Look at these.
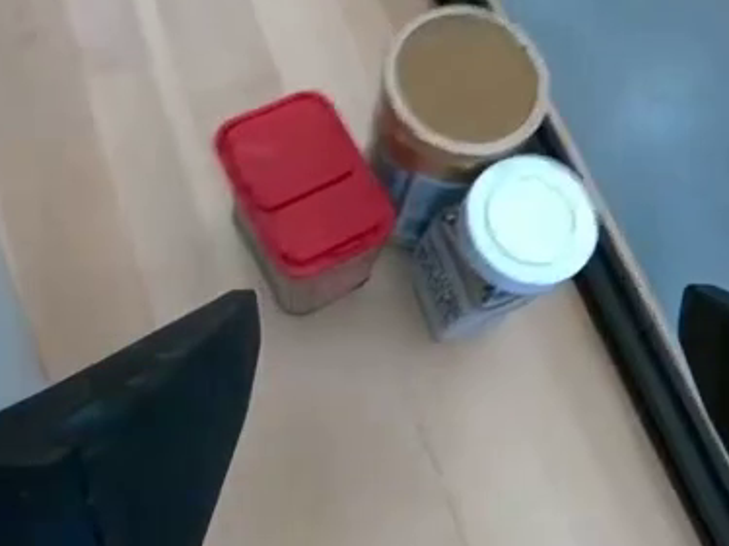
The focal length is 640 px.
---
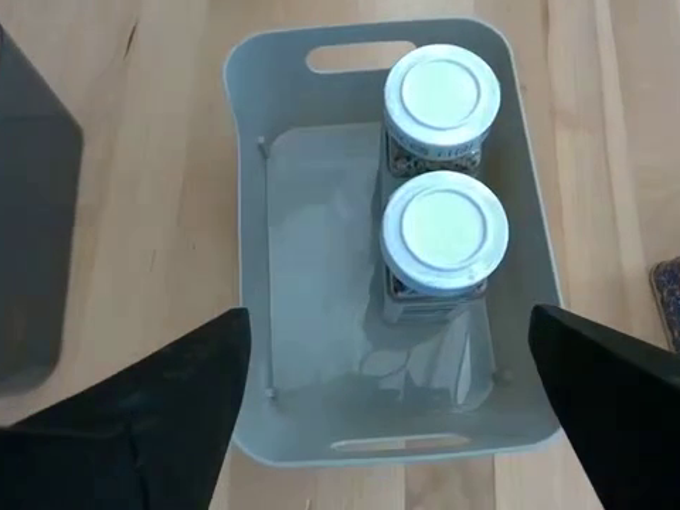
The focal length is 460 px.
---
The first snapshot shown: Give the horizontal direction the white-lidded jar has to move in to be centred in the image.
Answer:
left
